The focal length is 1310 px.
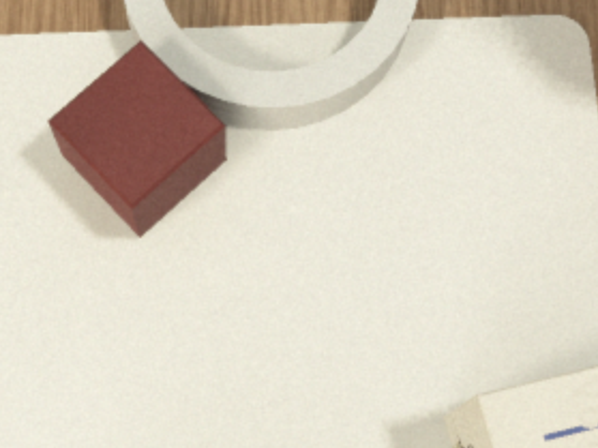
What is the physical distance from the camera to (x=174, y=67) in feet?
1.403

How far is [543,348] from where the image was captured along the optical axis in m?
0.435

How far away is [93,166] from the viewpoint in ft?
1.321

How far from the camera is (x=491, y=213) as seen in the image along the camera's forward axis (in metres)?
0.446

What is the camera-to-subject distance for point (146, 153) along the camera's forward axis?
404 mm

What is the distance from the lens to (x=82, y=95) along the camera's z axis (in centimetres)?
40.7

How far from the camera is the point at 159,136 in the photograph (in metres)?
0.405

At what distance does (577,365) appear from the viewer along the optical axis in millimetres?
435
